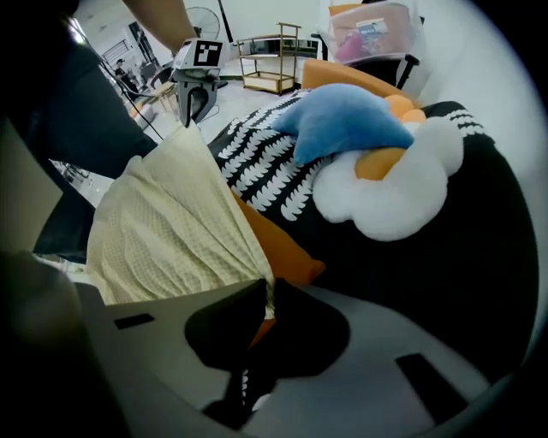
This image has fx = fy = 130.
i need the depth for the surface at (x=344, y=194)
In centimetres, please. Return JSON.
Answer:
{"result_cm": 22.3}
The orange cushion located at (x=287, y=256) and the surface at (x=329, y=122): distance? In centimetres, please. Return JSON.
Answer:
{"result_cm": 27.6}
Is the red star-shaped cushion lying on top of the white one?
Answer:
The star-shaped cushion is blue, not red.
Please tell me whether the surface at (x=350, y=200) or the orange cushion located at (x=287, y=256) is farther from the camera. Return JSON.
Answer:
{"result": "surface at (x=350, y=200)"}
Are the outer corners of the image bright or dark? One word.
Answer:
Dark
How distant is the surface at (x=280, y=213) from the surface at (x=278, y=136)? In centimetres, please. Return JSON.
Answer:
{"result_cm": 23.5}
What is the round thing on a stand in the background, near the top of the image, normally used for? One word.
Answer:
Cooling
